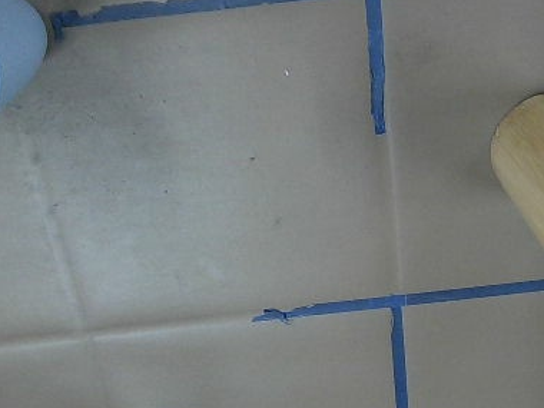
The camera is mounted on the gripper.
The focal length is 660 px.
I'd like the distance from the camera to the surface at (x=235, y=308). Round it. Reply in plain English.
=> Roughly 21in.
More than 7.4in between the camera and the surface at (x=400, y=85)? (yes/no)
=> Yes.
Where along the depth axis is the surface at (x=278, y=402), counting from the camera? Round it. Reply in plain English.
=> Looks like 22in.
